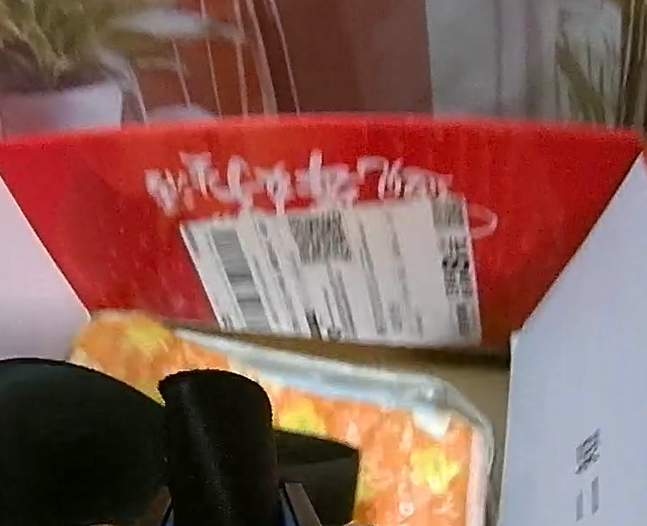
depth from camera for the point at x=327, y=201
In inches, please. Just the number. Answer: 11.1
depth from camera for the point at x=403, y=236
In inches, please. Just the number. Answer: 11.1
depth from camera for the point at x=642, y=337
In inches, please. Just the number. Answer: 7.5
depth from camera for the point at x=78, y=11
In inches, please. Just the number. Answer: 20.3
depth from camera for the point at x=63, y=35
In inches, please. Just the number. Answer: 21.0
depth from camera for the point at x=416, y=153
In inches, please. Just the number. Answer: 10.2
